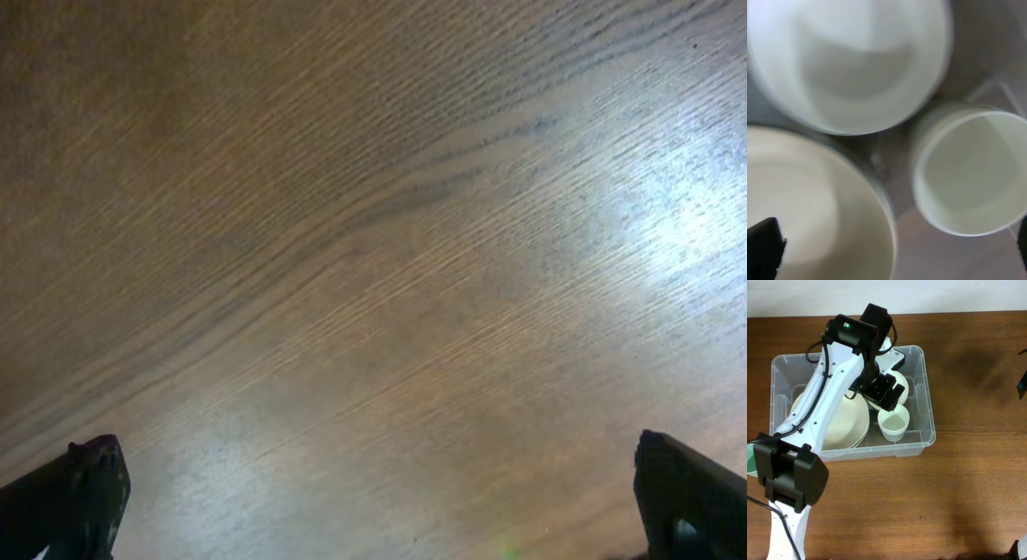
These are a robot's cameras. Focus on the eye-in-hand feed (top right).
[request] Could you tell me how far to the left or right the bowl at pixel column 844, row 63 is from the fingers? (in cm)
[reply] left: 4 cm
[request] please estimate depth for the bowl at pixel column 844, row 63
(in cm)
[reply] 19 cm
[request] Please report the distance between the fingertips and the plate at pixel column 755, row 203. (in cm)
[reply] 18 cm
